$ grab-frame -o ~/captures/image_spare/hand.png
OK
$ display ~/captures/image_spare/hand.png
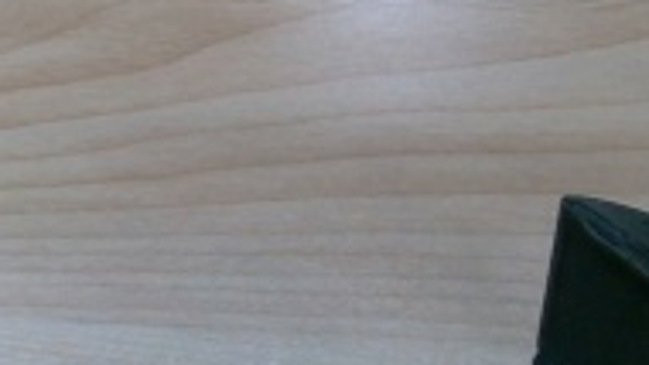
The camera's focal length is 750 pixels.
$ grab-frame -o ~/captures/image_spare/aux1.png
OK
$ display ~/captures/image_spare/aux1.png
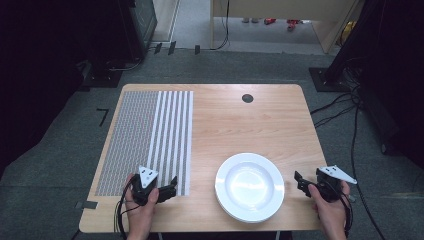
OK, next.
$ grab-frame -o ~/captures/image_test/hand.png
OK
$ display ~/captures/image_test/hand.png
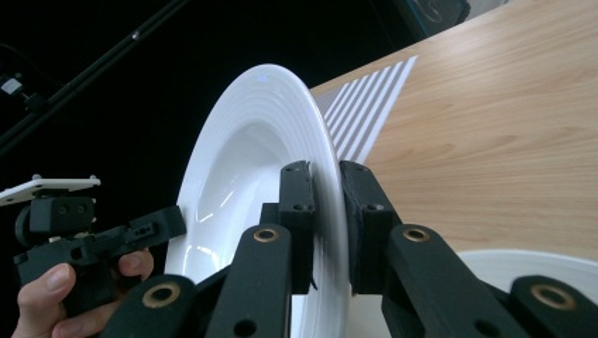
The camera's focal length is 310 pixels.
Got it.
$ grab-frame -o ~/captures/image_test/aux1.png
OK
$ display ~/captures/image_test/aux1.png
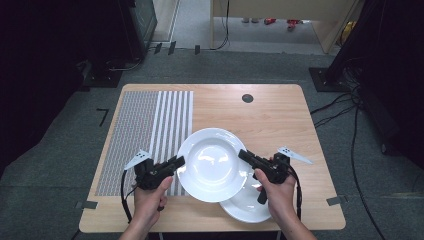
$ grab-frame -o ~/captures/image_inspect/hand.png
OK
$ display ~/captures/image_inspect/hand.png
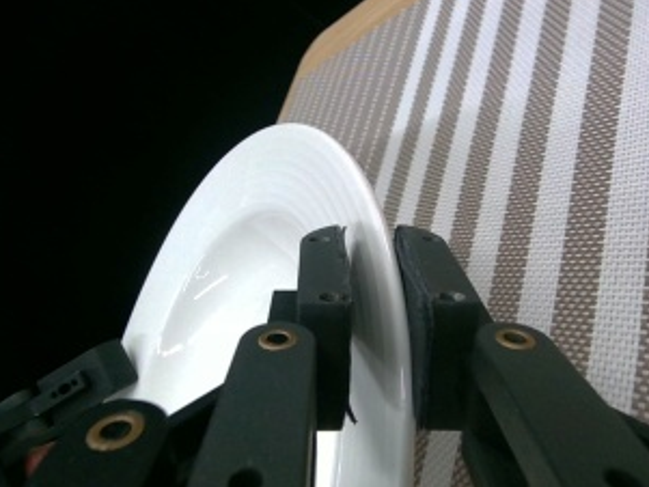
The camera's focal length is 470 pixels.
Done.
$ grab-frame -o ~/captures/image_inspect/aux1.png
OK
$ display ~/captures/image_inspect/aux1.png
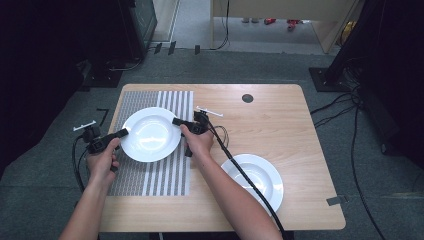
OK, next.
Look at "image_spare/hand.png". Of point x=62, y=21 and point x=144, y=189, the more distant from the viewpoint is point x=62, y=21.
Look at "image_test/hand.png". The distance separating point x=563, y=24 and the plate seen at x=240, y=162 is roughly 0.330 m.
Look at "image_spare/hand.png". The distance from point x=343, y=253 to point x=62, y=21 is 0.093 m.
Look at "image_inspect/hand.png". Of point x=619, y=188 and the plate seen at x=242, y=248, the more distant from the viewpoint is the plate seen at x=242, y=248.
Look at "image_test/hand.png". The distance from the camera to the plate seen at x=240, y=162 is 0.208 m.
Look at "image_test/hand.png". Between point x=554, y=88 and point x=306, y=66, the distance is 1.325 m.
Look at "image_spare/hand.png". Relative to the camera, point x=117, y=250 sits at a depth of 0.142 m.
